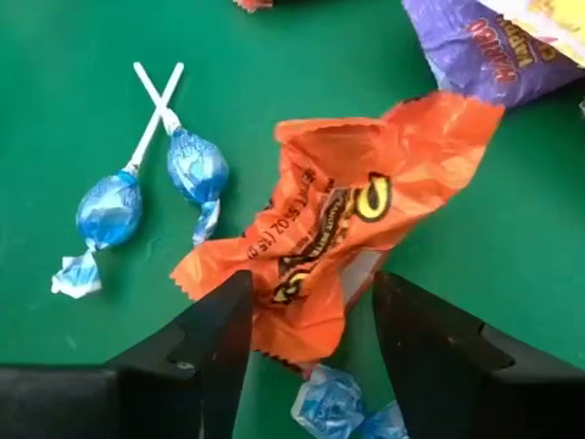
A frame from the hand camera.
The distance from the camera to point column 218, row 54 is 6 inches.
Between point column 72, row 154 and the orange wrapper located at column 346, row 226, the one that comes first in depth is the orange wrapper located at column 346, row 226.
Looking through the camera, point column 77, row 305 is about 5 inches away.
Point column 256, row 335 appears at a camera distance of 4 inches.
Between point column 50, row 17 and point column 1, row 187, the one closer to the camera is point column 1, row 187.
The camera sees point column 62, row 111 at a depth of 7 inches.
